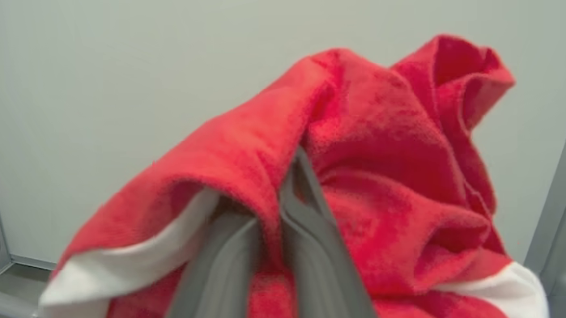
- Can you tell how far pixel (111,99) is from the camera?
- 62 cm
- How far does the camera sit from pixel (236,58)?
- 57 cm
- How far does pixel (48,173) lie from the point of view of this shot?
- 70 cm
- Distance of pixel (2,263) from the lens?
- 79 cm
